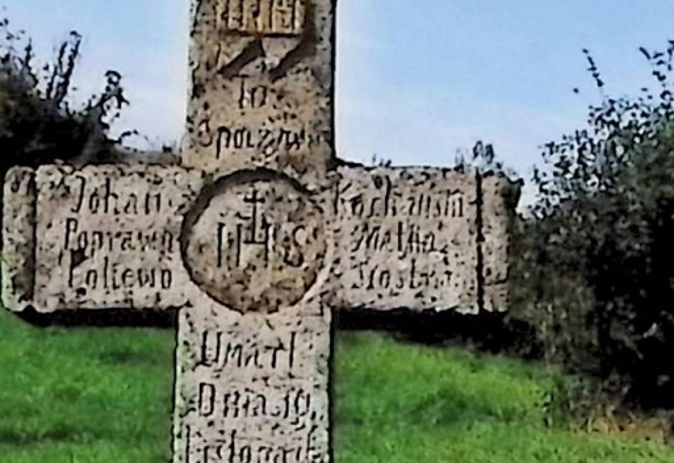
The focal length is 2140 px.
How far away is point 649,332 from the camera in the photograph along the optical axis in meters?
15.8

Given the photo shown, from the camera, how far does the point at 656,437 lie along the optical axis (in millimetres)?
14865

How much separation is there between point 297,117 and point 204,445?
80 cm

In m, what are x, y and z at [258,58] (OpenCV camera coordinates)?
(-0.18, -0.41, 5.02)

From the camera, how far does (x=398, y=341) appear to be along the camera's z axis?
1678 cm

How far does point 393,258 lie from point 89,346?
896 centimetres

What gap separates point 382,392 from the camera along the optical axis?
1373 centimetres

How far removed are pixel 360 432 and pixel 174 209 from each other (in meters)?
7.20

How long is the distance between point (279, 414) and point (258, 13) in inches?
37.0

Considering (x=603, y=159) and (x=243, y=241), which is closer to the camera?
(x=243, y=241)

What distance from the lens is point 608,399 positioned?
15.8 metres

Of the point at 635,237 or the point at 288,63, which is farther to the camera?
the point at 635,237

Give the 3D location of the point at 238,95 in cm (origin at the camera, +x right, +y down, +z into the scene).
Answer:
(-23, -32, 501)

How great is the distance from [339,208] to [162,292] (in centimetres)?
47

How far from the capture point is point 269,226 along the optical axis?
504 centimetres

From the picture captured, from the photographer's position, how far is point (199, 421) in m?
5.00

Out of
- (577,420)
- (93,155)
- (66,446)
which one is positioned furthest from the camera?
(93,155)

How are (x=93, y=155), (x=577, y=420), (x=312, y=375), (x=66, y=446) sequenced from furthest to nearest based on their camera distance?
(x=93, y=155) → (x=577, y=420) → (x=66, y=446) → (x=312, y=375)

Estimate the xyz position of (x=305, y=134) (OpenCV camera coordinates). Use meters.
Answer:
(-0.07, -0.23, 5.03)

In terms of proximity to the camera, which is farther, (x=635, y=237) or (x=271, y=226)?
(x=635, y=237)

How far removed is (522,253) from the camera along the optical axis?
17102 mm

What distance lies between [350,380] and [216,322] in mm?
9006

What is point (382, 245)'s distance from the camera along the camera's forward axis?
511 centimetres
